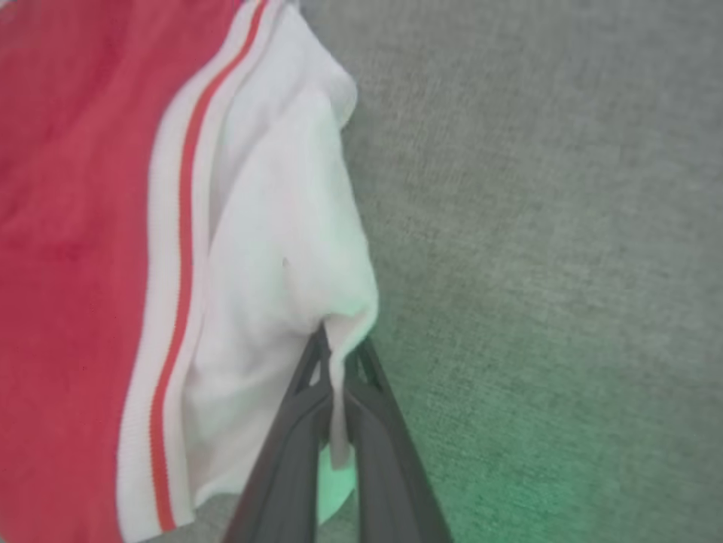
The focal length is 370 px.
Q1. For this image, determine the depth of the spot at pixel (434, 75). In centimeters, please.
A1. 11.1 centimeters or so.

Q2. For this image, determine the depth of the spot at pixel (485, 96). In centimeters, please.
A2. 10.9 centimeters or so.

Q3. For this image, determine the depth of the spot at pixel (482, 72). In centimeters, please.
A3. 11.1 centimeters or so.

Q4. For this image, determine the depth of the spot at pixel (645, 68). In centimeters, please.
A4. 10.8 centimeters or so.

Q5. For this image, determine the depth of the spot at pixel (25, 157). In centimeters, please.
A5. 10.9 centimeters or so.

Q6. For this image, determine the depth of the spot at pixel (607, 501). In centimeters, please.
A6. 9.6 centimeters or so.

